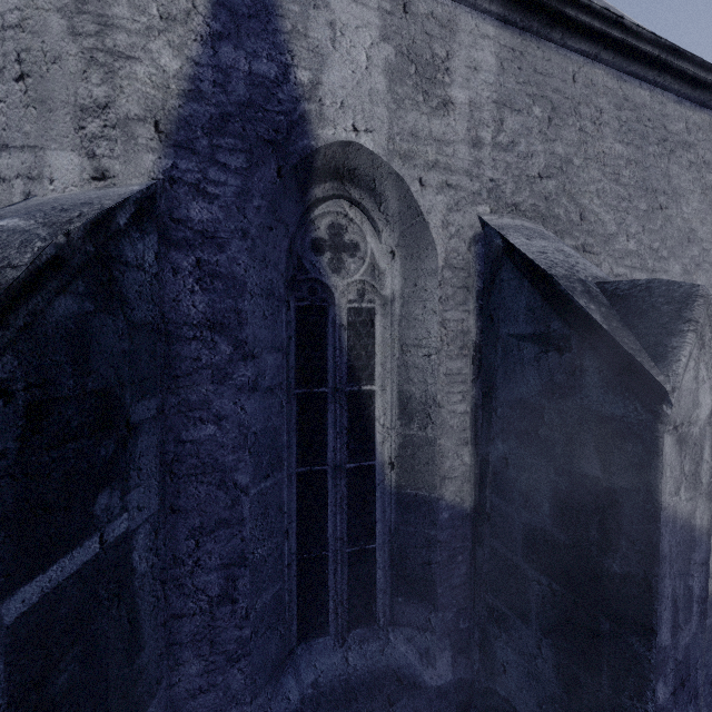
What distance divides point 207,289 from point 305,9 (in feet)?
5.93

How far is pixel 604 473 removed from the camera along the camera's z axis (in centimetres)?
197

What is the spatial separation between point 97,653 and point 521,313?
287cm

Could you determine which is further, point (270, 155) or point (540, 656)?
point (540, 656)

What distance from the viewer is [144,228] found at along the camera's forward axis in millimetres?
1764

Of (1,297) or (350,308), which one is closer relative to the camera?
(1,297)

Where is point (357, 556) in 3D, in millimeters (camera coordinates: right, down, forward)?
(13, 1547, 2742)

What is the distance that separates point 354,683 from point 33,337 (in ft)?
9.86

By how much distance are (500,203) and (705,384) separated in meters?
1.77

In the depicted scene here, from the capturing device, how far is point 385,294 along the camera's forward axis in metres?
2.71

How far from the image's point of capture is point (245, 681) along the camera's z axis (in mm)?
2213

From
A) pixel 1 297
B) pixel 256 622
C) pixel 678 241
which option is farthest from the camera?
pixel 678 241

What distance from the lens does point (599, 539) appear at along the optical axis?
2.00 m

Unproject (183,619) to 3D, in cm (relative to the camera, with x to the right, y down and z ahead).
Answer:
(-100, 152, 206)

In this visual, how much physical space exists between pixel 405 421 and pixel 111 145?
2.45 metres

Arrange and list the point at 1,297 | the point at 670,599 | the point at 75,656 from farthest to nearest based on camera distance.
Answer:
1. the point at 670,599
2. the point at 75,656
3. the point at 1,297

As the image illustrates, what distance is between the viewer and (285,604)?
99.0 inches

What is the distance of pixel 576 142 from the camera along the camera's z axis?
3.05 m

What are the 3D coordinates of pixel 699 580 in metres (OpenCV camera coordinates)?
(1.84, 1.20, 1.91)

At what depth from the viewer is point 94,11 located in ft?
5.87

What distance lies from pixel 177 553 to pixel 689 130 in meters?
5.81

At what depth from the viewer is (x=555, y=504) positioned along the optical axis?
2232mm

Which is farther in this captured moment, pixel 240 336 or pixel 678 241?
pixel 678 241
